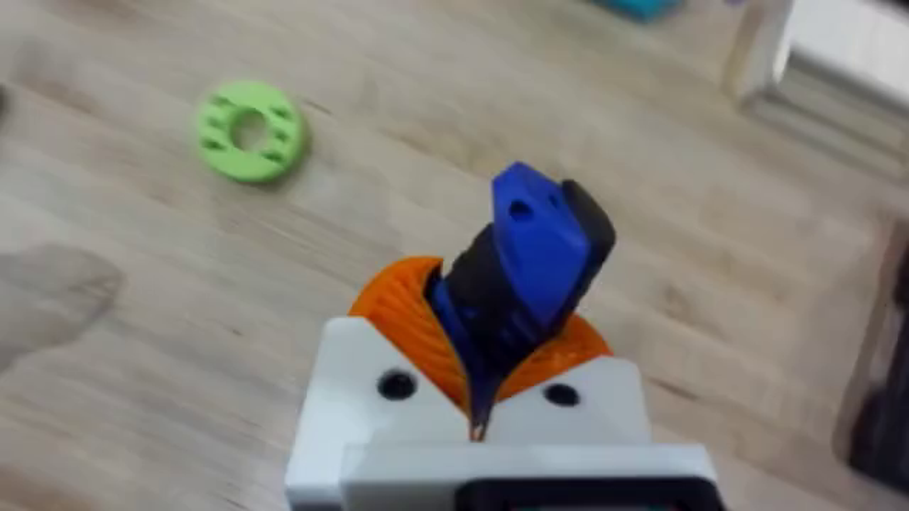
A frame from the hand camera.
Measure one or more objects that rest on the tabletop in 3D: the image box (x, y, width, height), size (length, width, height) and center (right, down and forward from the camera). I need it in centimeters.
green plastic ring: [197, 81, 114, 102], [9.2, 9.0, 2.2], [-17.9, -11.0, 47.0] cm

